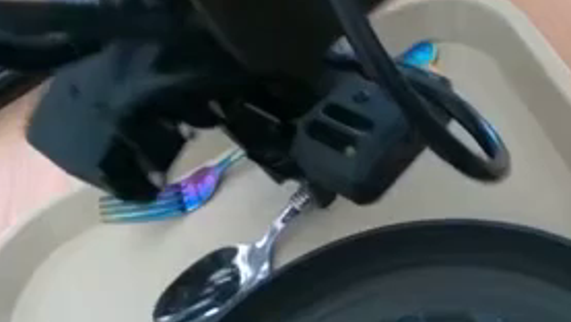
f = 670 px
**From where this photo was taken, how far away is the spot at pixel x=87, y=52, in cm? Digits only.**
23.0

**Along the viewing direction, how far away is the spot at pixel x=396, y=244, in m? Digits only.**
0.260

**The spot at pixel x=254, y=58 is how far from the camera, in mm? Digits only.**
177

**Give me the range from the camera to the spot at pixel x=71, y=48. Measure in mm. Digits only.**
227

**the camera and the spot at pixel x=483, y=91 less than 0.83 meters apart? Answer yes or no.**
Yes.

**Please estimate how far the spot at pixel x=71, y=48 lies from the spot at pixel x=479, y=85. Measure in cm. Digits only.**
21.0

